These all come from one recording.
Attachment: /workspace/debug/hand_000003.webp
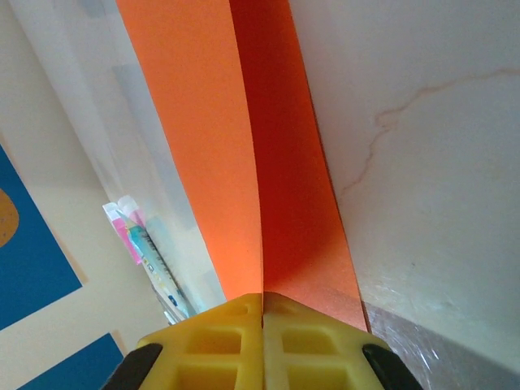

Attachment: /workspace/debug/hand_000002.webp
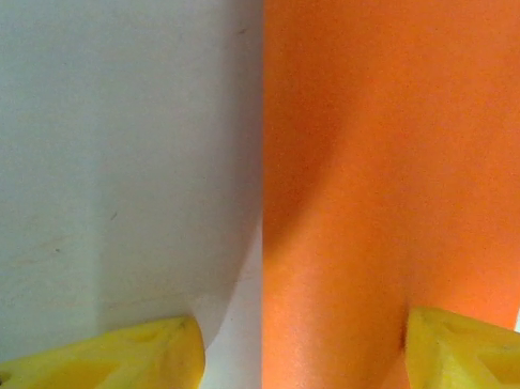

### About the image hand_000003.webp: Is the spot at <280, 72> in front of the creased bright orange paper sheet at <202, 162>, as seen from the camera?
Yes

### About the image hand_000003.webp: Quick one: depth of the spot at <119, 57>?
Roughly 17.4 cm.

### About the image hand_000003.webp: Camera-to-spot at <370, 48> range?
Its depth is about 5.3 cm.

